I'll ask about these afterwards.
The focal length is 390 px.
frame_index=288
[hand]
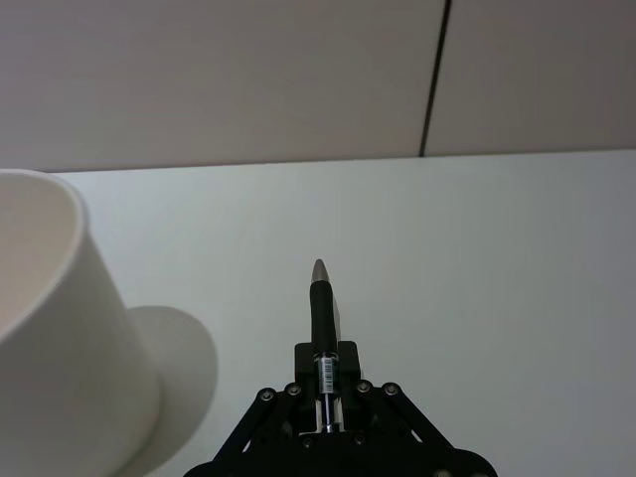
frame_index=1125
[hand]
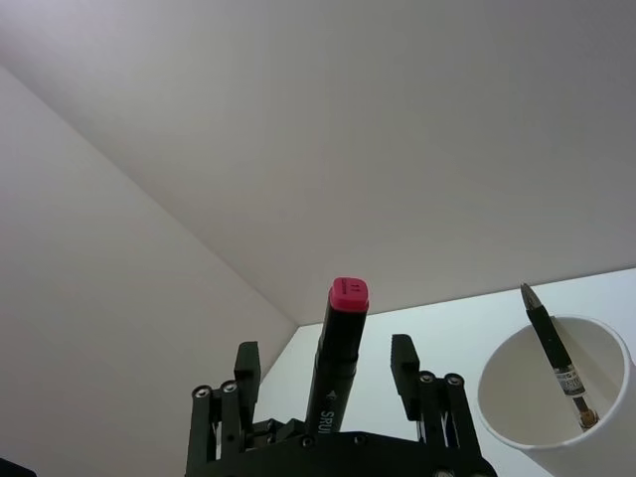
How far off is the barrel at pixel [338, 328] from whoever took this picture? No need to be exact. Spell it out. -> Fourteen centimetres
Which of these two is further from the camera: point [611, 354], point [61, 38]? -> Point [61, 38]
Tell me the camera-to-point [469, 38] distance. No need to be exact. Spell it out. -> Twenty-nine centimetres
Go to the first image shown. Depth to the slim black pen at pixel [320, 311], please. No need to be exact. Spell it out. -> Seventeen centimetres
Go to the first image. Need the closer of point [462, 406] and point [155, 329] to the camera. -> Point [462, 406]
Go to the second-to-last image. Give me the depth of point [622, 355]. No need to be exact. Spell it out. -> Twenty centimetres
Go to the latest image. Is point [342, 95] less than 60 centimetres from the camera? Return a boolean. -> True
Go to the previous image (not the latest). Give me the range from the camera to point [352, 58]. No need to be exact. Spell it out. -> Twenty-six centimetres
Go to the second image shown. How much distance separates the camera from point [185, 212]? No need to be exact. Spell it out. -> Eighty-three centimetres
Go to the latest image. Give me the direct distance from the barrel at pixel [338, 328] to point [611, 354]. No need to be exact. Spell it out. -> Eighteen centimetres
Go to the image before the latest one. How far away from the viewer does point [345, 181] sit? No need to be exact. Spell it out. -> Thirty centimetres
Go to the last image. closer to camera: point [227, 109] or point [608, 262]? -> Point [608, 262]
